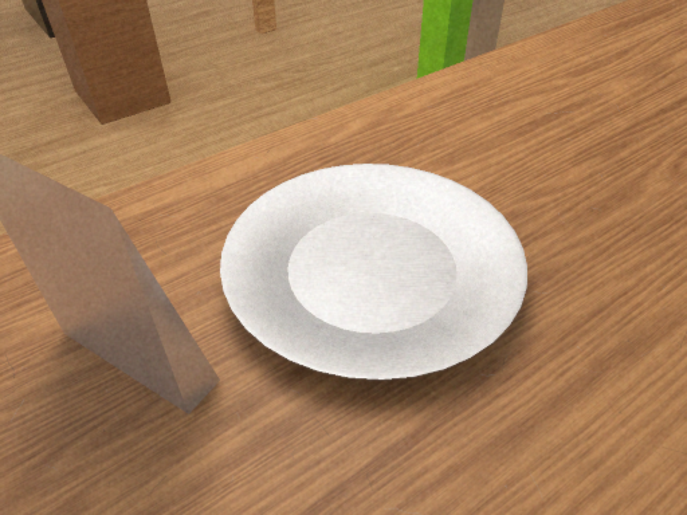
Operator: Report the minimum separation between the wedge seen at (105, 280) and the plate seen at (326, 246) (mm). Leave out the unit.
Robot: 31
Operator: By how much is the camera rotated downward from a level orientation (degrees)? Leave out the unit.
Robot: 44
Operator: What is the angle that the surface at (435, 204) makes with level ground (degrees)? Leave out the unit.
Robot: 20
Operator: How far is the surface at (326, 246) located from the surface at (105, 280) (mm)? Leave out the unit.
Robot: 186
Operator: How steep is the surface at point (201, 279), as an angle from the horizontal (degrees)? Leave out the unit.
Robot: 0
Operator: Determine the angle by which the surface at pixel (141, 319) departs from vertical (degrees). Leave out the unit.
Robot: 0
